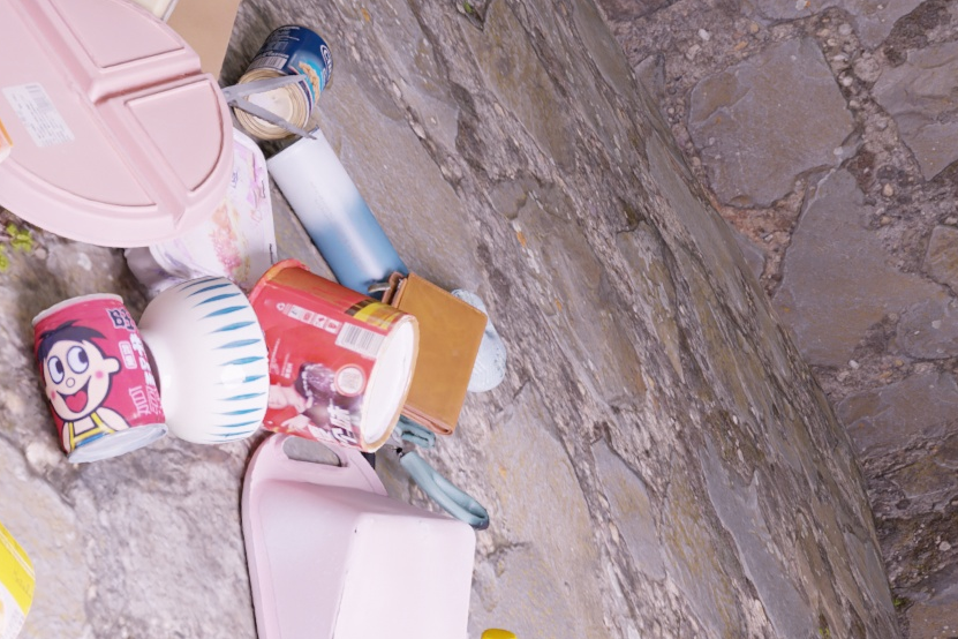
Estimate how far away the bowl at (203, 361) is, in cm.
72.0
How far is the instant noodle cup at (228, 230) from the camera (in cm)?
83.0
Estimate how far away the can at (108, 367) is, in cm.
67.3
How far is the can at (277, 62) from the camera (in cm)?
102.1
